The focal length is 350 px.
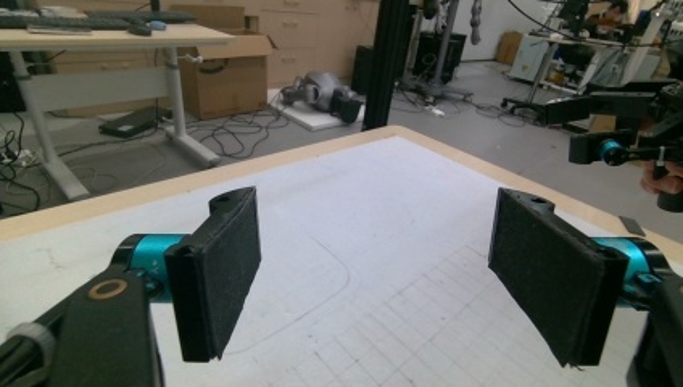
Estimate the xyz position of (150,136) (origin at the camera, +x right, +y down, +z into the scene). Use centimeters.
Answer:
(-111.6, -33.6, 203.2)

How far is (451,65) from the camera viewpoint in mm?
3874

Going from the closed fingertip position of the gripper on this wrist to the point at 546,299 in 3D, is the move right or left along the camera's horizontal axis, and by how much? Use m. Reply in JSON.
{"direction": "right", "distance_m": 0.037}

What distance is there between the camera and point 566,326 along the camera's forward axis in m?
0.07

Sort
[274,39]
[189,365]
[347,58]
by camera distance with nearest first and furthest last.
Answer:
1. [189,365]
2. [274,39]
3. [347,58]

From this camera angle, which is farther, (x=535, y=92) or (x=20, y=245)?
(x=535, y=92)

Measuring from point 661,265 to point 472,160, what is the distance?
60.1 centimetres

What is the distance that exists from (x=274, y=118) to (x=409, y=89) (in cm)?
154.5

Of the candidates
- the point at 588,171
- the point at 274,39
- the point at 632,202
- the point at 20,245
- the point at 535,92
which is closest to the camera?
the point at 20,245

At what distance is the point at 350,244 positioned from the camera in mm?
372

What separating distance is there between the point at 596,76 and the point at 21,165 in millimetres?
4229

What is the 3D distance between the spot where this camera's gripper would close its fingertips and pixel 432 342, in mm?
209

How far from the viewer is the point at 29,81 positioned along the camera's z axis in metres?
1.38

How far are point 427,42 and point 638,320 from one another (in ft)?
12.22

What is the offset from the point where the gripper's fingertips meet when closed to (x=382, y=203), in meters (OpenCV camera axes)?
(0.043, 0.006, 0.336)

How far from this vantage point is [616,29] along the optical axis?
3.19 meters

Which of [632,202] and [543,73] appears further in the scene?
[543,73]

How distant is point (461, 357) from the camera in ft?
0.89

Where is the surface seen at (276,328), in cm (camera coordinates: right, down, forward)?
(-5.1, 10.5, 27.4)

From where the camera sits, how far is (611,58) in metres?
3.13

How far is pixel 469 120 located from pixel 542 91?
1.40m

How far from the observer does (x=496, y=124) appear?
2972mm

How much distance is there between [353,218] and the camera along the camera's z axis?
413 millimetres

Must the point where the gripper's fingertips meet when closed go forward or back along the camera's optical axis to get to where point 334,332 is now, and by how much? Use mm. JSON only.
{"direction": "forward", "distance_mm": 162}

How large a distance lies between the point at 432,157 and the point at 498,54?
210.25 inches

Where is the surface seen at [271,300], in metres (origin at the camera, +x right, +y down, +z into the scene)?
(-0.060, 0.091, 0.296)

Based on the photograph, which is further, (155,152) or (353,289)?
(155,152)
